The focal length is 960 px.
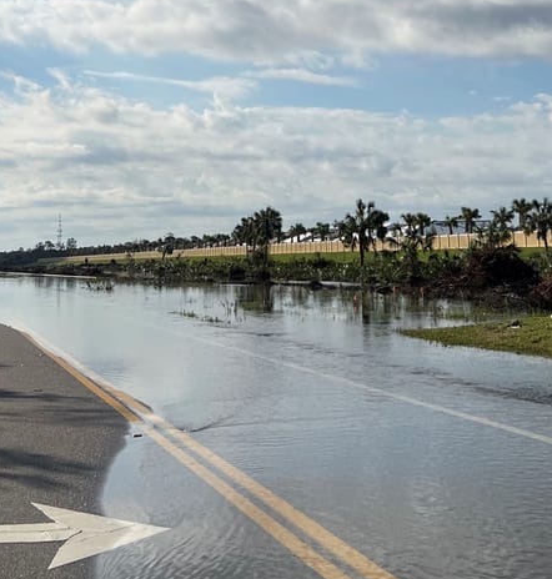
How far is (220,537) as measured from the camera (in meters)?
6.12

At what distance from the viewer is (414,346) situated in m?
19.3

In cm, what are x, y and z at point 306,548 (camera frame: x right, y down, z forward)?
(18, 151, 577)

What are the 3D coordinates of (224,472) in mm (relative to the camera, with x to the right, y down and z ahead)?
(-414, 1478, 8018)

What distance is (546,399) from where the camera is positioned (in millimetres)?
11363

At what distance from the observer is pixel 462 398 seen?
1176 cm

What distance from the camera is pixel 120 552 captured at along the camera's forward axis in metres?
5.92

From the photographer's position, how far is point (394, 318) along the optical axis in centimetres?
2899

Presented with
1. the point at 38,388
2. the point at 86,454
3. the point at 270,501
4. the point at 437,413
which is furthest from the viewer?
the point at 38,388

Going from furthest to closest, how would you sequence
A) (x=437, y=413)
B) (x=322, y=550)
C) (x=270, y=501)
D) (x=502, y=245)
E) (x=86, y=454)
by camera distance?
1. (x=502, y=245)
2. (x=437, y=413)
3. (x=86, y=454)
4. (x=270, y=501)
5. (x=322, y=550)

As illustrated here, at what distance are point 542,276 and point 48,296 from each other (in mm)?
31637

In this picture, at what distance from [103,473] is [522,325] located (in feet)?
45.5

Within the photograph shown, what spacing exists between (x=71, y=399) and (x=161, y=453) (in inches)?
165

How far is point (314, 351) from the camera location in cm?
1911

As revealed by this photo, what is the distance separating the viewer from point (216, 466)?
27.2 ft

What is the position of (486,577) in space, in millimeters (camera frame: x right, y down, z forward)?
(1104, 1499, 5120)

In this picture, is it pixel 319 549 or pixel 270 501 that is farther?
pixel 270 501

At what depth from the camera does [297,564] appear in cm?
547

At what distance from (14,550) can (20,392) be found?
7945 mm

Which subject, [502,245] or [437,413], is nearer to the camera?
[437,413]

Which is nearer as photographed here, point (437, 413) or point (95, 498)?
point (95, 498)

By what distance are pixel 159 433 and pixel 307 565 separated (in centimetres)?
487

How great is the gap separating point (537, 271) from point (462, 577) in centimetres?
3864
